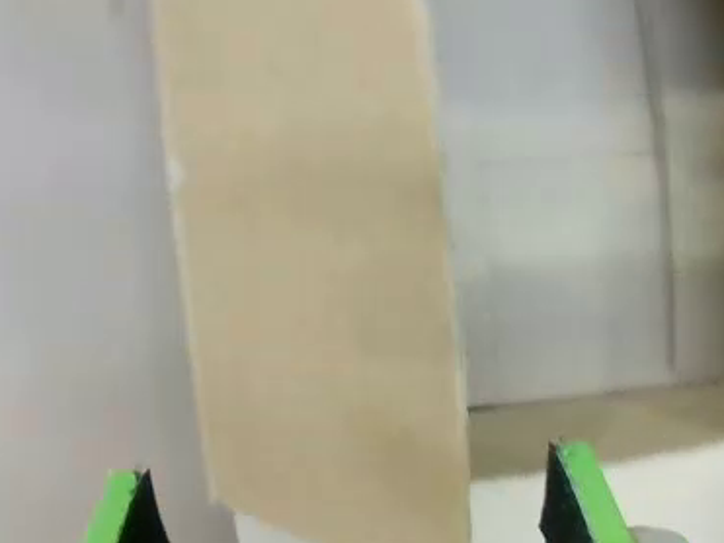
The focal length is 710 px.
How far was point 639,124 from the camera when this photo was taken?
1.152 feet

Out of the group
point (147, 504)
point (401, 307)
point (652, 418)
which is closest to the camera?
point (147, 504)

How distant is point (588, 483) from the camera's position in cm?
12.1

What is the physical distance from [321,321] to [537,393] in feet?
0.659

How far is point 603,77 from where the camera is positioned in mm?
349

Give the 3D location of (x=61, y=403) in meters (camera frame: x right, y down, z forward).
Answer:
(-0.164, 0.073, 0.360)

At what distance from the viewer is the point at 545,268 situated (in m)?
0.356

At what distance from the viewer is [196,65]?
0.227 metres

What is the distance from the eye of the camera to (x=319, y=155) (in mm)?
188

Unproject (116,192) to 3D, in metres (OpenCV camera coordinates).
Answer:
(-0.127, -0.041, 0.350)

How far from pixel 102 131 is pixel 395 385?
0.243 m

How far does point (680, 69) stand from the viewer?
34.8cm

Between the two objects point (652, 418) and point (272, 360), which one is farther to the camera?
point (652, 418)

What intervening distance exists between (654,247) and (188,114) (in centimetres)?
25.1

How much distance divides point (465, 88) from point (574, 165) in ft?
0.224

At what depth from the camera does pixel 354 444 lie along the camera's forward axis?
19.3 centimetres

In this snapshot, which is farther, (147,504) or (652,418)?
(652,418)

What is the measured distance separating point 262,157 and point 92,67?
0.192 meters

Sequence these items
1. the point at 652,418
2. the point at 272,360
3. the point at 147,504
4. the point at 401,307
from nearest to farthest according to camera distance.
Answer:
the point at 147,504, the point at 401,307, the point at 272,360, the point at 652,418

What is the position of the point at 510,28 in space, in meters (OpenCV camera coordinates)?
(0.078, -0.124, 0.345)

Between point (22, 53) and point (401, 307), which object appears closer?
point (401, 307)

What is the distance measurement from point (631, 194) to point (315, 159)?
0.742ft

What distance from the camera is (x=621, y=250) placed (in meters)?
0.356
